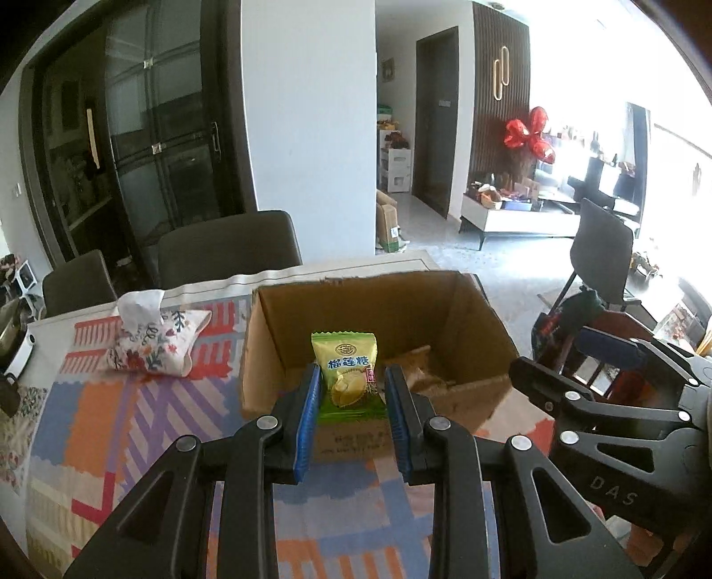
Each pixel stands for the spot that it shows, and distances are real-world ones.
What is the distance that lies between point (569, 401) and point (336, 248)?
144.0cm

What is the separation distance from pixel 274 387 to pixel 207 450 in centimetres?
23.6

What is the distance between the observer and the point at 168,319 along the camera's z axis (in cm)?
37.7

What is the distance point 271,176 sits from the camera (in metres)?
1.146

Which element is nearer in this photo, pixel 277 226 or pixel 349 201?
pixel 277 226

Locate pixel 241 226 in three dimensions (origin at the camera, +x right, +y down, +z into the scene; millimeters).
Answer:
(-265, -183, 600)

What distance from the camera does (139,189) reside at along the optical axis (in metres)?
1.054

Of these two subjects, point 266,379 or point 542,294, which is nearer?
point 266,379

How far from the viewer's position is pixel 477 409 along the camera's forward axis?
21.9cm

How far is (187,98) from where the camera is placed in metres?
0.854

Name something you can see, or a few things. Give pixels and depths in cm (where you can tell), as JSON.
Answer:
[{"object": "floral tissue pouch", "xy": [156, 343], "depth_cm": 34.2}, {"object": "patterned tablecloth", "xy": [111, 428]}, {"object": "open cardboard box", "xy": [485, 312], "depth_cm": 25.7}]

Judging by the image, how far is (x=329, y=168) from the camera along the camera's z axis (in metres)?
1.187

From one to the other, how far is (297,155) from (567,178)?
10.559 feet

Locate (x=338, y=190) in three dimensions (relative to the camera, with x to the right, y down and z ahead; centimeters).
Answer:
(-6.8, -55.3, 127.4)

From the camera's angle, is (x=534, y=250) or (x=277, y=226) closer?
(x=277, y=226)

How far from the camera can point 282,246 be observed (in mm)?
623

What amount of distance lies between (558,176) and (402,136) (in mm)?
2092

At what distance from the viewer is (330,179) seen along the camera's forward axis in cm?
122.4
